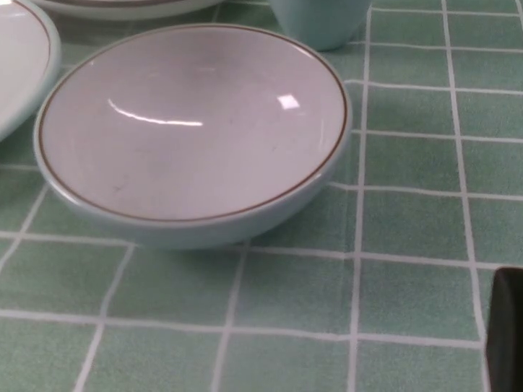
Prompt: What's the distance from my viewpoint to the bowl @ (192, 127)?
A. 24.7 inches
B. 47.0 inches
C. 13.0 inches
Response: C. 13.0 inches

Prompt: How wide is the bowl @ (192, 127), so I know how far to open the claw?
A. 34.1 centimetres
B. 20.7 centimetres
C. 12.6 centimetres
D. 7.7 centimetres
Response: C. 12.6 centimetres

